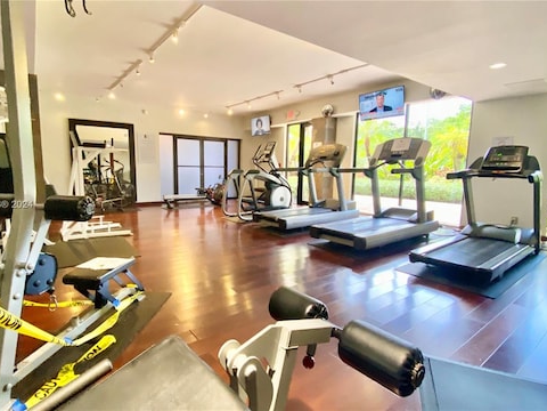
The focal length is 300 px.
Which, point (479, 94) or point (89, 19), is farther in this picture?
point (479, 94)

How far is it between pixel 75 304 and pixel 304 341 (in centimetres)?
168

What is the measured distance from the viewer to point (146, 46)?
169 inches

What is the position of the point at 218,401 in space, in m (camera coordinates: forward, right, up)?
(0.63, -0.12, -0.42)

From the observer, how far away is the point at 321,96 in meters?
7.66

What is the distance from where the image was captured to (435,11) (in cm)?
253

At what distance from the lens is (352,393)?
1.55m

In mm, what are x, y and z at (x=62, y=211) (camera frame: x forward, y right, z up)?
(1167, -875, -26)

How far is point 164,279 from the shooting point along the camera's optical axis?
2.91 m

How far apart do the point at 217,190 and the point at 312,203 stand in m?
3.30

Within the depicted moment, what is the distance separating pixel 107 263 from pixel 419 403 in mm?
2161

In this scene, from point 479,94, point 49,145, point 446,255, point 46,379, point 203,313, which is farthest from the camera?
point 49,145

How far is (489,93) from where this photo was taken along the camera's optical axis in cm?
496

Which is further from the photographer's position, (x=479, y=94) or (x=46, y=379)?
(x=479, y=94)

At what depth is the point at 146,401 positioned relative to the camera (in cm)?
62

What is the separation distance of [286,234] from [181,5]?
3513 millimetres

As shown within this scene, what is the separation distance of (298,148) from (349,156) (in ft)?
6.40

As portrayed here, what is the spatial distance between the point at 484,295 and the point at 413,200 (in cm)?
427

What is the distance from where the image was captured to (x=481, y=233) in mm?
4297

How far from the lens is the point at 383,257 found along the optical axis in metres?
3.93

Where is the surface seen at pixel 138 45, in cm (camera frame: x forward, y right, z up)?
(424, -200, 236)

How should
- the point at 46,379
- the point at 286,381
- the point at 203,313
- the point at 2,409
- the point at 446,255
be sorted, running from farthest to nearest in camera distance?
the point at 446,255 > the point at 203,313 > the point at 46,379 > the point at 2,409 > the point at 286,381

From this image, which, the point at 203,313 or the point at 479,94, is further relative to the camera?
the point at 479,94
